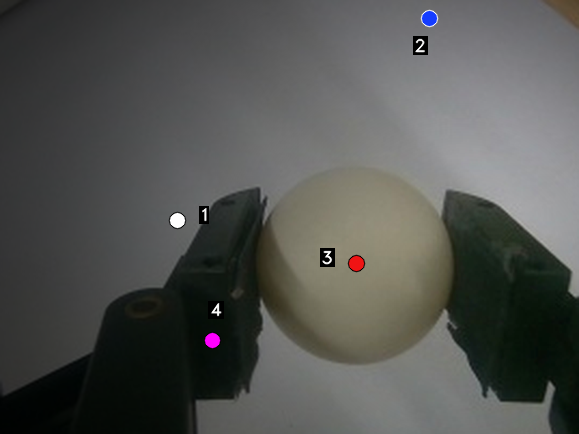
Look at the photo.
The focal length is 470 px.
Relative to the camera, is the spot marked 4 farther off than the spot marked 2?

Nope

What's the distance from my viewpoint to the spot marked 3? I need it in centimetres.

7.4 cm

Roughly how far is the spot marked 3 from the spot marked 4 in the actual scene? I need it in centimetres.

2.6 cm

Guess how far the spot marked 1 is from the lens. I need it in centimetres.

21.5 cm

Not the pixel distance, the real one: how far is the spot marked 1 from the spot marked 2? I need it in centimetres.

16.8 cm

